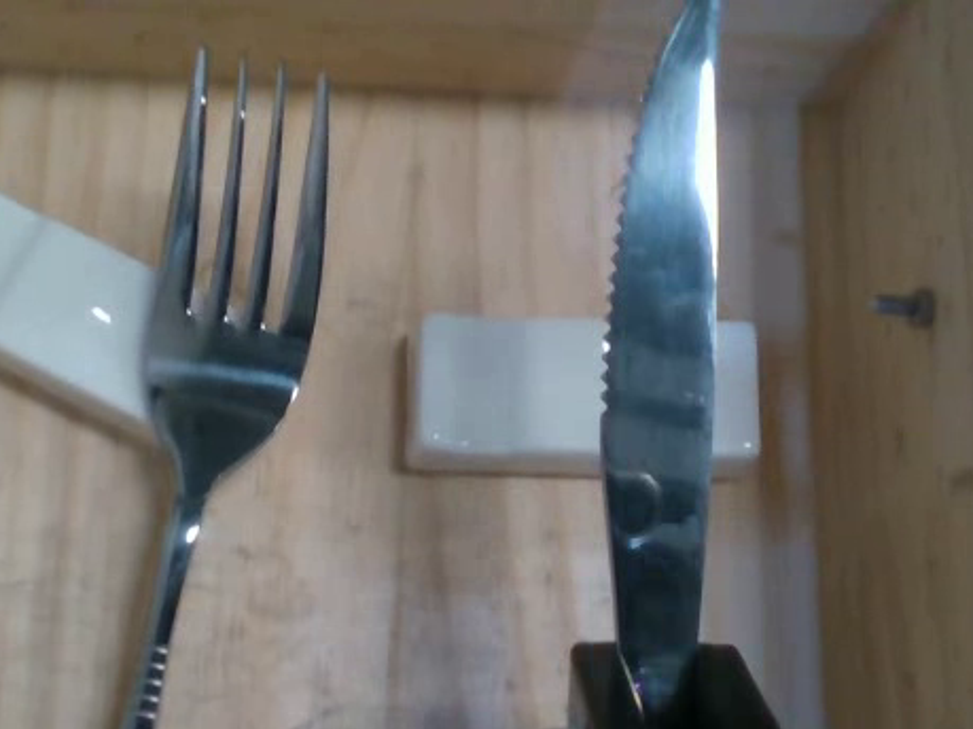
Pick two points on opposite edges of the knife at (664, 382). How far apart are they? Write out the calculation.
Physical span ≈ 1.4 cm
Endpoints: (604, 380), (713, 384)
Span in the image = √((713 - 604)² + (384 - 380)²) = 109 px
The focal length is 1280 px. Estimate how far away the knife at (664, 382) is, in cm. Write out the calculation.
Distance from the camera = focal length × physical span / span in the image = 1280 × 1.4 / 109 = 16.4 cm
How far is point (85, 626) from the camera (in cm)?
27.2
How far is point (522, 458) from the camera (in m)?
0.273
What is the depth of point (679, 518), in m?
0.173
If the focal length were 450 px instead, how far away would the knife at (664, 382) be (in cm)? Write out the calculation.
Distance from the camera = focal length × physical span / span in the image = 450 × 1.4 / 109 = 5.8 cm
